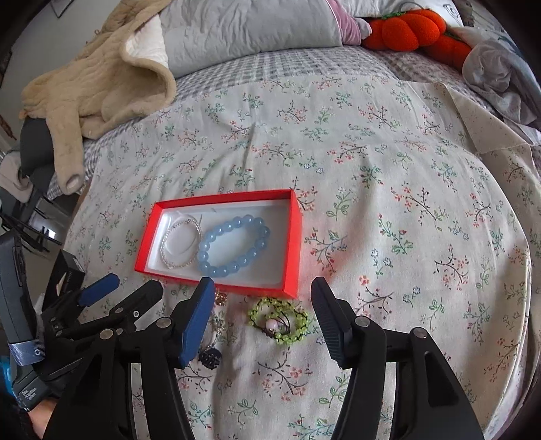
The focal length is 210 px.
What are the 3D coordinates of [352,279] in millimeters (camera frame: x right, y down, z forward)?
(87, 49, 189)

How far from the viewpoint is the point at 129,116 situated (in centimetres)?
46.2

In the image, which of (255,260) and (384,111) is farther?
(384,111)

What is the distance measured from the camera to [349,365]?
0.062 metres

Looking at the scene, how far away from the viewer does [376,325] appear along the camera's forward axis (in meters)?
0.070

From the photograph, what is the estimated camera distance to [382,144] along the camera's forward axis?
25.6cm

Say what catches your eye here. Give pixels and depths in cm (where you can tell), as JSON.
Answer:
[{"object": "green bead bracelet", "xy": [278, 320]}, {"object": "orange plush", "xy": [412, 26]}, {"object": "red box", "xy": [216, 282]}, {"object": "black charm", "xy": [210, 358], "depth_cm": 18.8}, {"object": "beige blanket", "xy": [101, 81]}, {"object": "silver chain bracelet", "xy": [180, 242]}]

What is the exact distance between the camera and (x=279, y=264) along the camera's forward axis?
0.177m

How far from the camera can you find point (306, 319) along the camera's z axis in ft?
0.611

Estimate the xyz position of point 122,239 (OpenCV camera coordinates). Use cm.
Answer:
(-25.5, 1.9, 31.1)

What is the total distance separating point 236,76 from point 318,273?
1.568 feet

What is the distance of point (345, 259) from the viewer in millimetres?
201

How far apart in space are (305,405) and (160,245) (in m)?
0.245

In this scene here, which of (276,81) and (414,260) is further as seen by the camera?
(276,81)

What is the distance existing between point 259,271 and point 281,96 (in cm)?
34.0

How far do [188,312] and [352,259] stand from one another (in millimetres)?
168

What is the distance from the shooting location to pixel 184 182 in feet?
1.060

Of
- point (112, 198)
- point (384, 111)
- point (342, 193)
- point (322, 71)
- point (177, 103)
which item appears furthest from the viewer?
point (177, 103)
